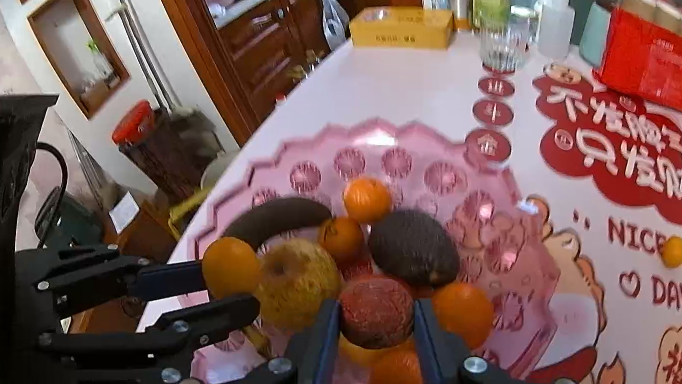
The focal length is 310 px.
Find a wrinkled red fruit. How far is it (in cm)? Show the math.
Location: (375, 306)
Endpoints: (373, 276), (379, 348)
Size in pixels = √((379 - 373)² + (348 - 276)²) = 72 px
Physical size ≈ 2.9 cm
Depth = focal length · physical size / size in pixels = 310 · 2.9 / 72 = 12.5 cm
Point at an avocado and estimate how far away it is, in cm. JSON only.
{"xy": [412, 247], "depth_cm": 20.3}
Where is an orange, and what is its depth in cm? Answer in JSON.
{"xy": [464, 310], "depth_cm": 17.1}
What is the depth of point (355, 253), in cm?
25.2
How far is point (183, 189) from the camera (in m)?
1.114
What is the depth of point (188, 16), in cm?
69.9
